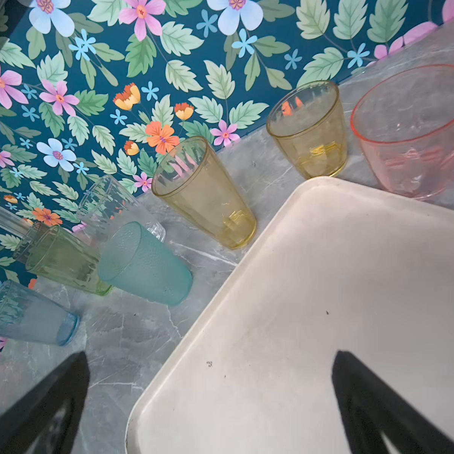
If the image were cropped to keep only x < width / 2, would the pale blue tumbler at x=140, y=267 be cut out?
no
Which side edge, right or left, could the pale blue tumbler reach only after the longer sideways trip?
right
